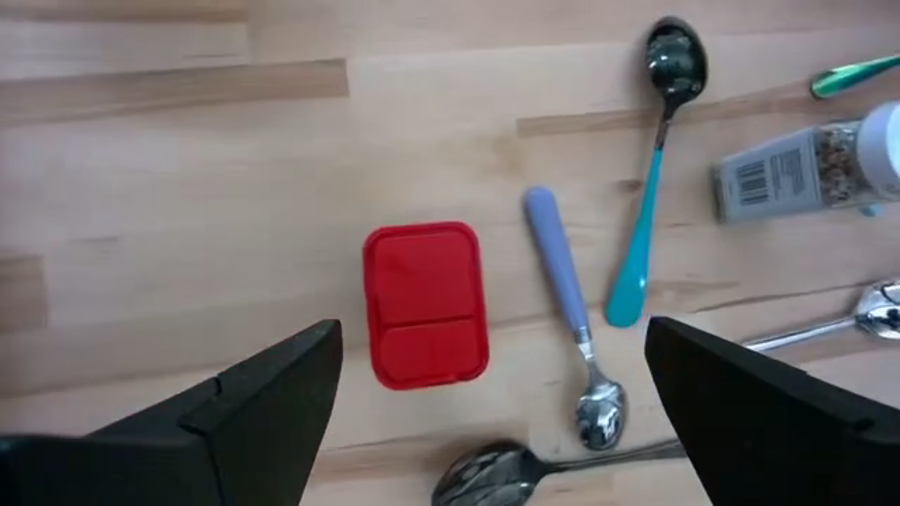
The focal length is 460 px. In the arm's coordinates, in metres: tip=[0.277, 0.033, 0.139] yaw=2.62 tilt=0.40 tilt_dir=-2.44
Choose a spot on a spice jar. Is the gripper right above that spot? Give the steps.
Spice jar: at (826, 167)
Going straight down, the gripper lands at: (453, 309)
Gap right in the picture ≈ 0.178 m
Gap up in the picture ≈ 0.063 m
Picture right, in the arm's axes = (cos(yaw), sin(yaw)) = (cos(2.62), sin(2.62)) = (-0.867, 0.498)
Picture up, in the arm's axes = (-sin(yaw), cos(yaw)) = (-0.498, -0.867)
Move = gap right × picture right + gap up × picture up = 0.178 × (-0.867, 0.498) + 0.063 × (-0.498, -0.867) = (-0.186, 0.034) m
New position = tip + move = (0.277, 0.033) + (-0.186, 0.034) = (0.091, 0.067) m
Distance to move = √((-0.186)² + 0.034²) = 0.189 m
Lined up (within 0.02 m)? 0.189 ≥ 0.02, so no
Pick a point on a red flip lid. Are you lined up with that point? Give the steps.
Red flip lid: at (419, 257)
Going straight down, the gripper lands at: (453, 309)
Gap right in the picture ≈ -0.014 m
Gap up in the picture ≈ 0.021 m
Picture right, in the arm's axes = (cos(yaw), sin(yaw)) = (cos(2.62), sin(2.62)) = (-0.867, 0.498)
Picture up, in the arm's axes = (-sin(yaw), cos(yaw)) = (-0.498, -0.867)
Move = gap right × picture right + gap up × picture up = -0.014 × (-0.867, 0.498) + 0.021 × (-0.498, -0.867) = (0.002, -0.025) m
New position = tip + move = (0.277, 0.033) + (0.002, -0.025) = (0.279, 0.008) m
Distance to move = √(0.002² + (-0.025)²) = 0.025 m
Lined up (within 0.02 m)? 0.025 ≥ 0.02, so no
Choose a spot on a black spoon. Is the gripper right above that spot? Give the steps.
Black spoon: at (492, 478)
Going straight down, the gripper lands at: (453, 309)
Gap right in the picture ≈ 0.028 m
Gap up in the picture ≈ -0.095 m
Picture right, in the arm's axes = (cos(yaw), sin(yaw)) = (cos(2.62), sin(2.62)) = (-0.867, 0.498)
Picture up, in the arm's axes = (-sin(yaw), cos(yaw)) = (-0.498, -0.867)
Move = gap right × picture right + gap up × picture up = 0.028 × (-0.867, 0.498) + (-0.095) × (-0.498, -0.867) = (0.023, 0.096) m
New position = tip + move = (0.277, 0.033) + (0.023, 0.096) = (0.300, 0.129) m
Distance to move = √(0.023² + 0.096²) = 0.099 m
Lined up (within 0.02 m)? 0.099 ≥ 0.02, so no
